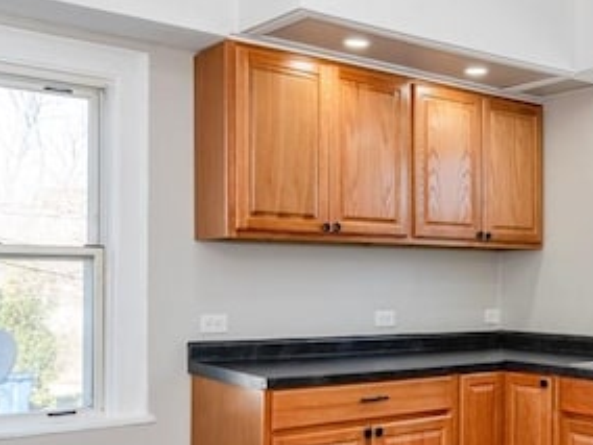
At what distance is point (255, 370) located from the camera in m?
3.17

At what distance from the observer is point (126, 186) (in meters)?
3.42

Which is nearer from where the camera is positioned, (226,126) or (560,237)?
(226,126)

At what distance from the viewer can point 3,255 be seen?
320 cm

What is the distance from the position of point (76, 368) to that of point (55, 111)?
1.03 m

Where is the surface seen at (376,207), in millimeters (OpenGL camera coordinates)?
(367, 64, -3641)

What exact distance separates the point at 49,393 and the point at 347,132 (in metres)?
1.64

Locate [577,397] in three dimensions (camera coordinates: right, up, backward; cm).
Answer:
(117, -73, -320)

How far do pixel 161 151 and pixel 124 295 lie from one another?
62 centimetres

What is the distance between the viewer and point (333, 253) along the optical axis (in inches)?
154

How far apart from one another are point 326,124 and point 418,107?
538 mm

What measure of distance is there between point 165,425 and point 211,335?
427 millimetres

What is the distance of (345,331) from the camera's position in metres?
3.90

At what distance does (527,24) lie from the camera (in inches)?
143

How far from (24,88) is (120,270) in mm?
784

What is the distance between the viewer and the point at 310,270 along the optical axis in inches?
151

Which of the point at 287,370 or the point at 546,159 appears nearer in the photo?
the point at 287,370

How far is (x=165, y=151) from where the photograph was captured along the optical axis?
11.5ft

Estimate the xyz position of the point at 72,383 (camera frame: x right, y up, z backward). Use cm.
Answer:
(-90, -66, -334)

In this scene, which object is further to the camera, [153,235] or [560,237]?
[560,237]

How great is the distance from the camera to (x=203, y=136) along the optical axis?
3509 mm
